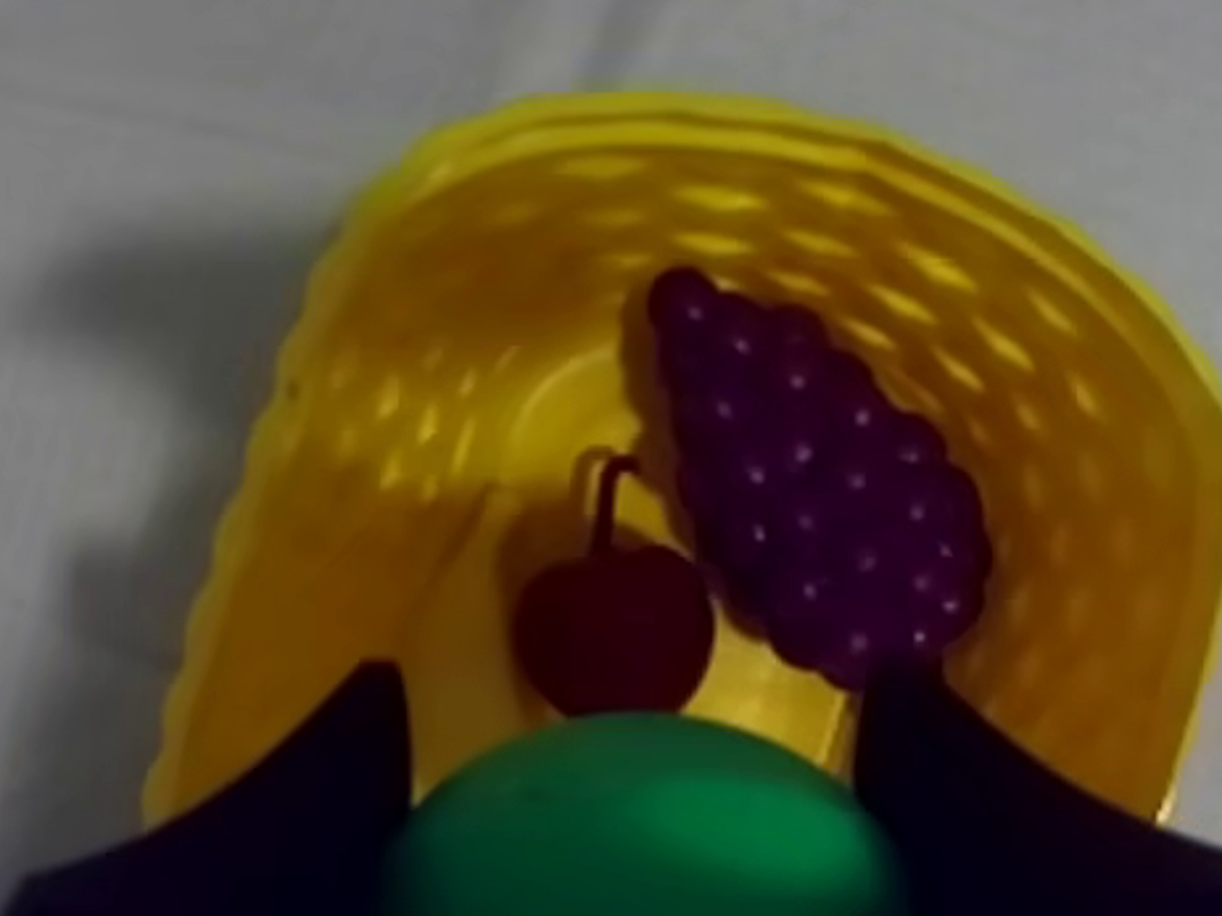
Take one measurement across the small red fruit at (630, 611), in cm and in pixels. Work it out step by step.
Actual span: about 4.8 cm
Edges: (561, 564), (709, 665)
Span in the image = sqrt((709 - 561)^2 + (665 - 564)^2) = 179 px
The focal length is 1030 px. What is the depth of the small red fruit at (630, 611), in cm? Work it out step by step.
Depth = focal length * actual span / span in the image = 1030 * 4.8 / 179 = 27.6 cm
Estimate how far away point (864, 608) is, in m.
0.255
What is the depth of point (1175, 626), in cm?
19.2
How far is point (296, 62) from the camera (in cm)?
32.6
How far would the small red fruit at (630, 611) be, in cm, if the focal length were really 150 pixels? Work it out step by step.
Depth = focal length * actual span / span in the image = 150 * 4.8 / 179 = 4.0 cm
